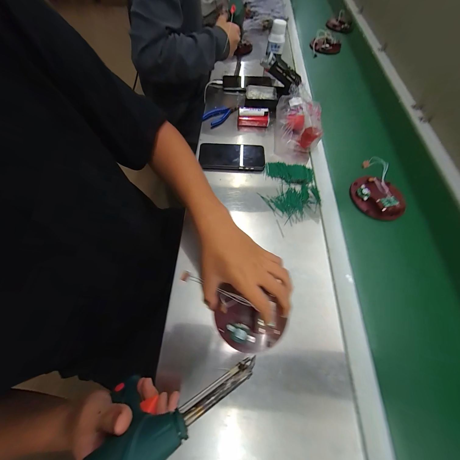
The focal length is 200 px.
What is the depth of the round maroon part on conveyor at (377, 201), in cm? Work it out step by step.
Opposite edges: (349, 187), (405, 210)
Physical size parallel to the image plane ≈ 13.9 cm
Apparent size = sqrt((405 - 349)^2 + (210 - 187)^2) = 61 px
Depth = focal length * physical size / apparent size = 200 * 13.9 / 61 = 45.6 cm
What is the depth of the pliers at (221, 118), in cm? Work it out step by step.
Opposite edges: (210, 125), (238, 108)
Physical size parallel to the image plane ≈ 9.8 cm
Apparent size = sqrt((238 - 210)^2 + (125 - 108)^2) = 33 px
Depth = focal length * physical size / apparent size = 200 * 9.8 / 33 = 59.4 cm
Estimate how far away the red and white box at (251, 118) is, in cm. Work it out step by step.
Opposite edges: (237, 117), (269, 118)
Physical size parallel to the image plane ≈ 9.0 cm
Apparent size = sqrt((269 - 237)^2 + (118 - 117)^2) = 32 px
Depth = focal length * physical size / apparent size = 200 * 9.0 / 32 = 56.2 cm
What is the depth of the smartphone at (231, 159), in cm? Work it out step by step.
Opposite edges: (198, 156), (265, 159)
Physical size parallel to the image plane ≈ 16.8 cm
Apparent size = sqrt((265 - 198)^2 + (159 - 156)^2) = 67 px
Depth = focal length * physical size / apparent size = 200 * 16.8 / 67 = 50.1 cm
